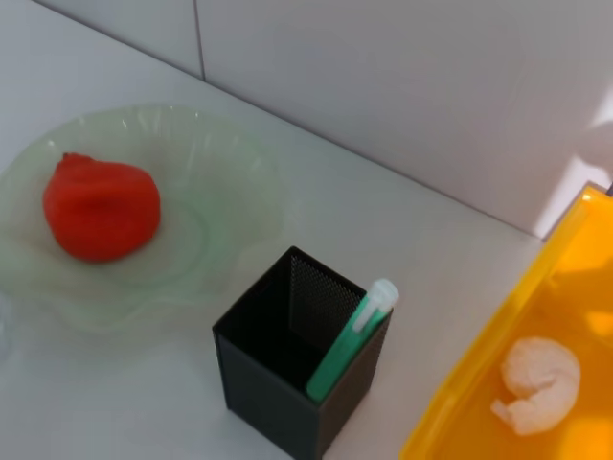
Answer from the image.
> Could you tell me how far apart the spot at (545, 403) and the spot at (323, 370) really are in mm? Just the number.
141
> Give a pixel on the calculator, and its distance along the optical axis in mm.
not visible
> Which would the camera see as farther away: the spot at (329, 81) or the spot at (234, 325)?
spot at (329, 81)
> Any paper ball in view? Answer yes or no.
yes
